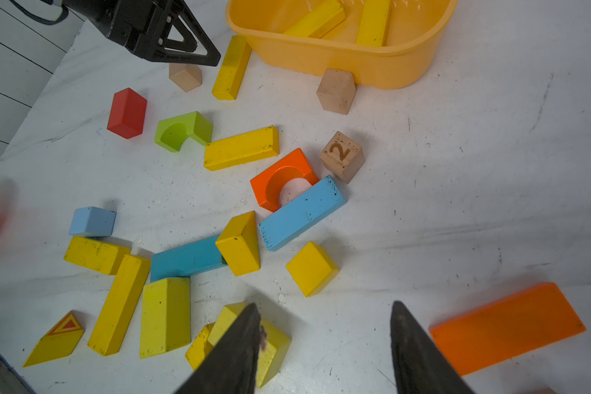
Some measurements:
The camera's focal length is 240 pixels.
Someone behind the camera has a finger on the yellow cube at pixel (312,268). Should I tell them to slide it right or left to reach the yellow bar block at pixel (164,335)? Format: JSON
=> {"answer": "left"}
Turn this photo upside down. Is the yellow bar block at pixel (164,335) then to the right or left of the gripper? Format: JSON
=> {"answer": "right"}
